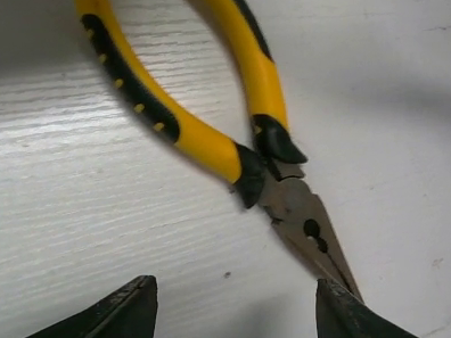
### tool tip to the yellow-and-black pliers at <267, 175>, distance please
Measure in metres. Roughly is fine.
0.05 metres

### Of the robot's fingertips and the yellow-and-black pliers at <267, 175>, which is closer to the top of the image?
the yellow-and-black pliers at <267, 175>

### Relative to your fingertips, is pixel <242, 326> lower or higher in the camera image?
lower

